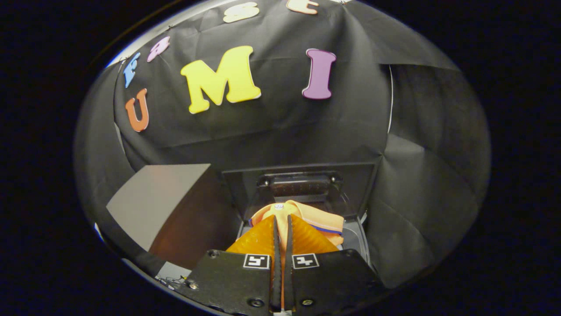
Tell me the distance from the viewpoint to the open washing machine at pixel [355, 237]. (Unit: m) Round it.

0.31 metres

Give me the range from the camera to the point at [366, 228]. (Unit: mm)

694 millimetres

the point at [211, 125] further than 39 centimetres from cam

yep

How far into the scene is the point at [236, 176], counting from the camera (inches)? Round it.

12 inches

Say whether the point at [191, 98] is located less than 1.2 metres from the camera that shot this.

yep

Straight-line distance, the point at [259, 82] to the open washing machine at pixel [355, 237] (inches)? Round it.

29 inches

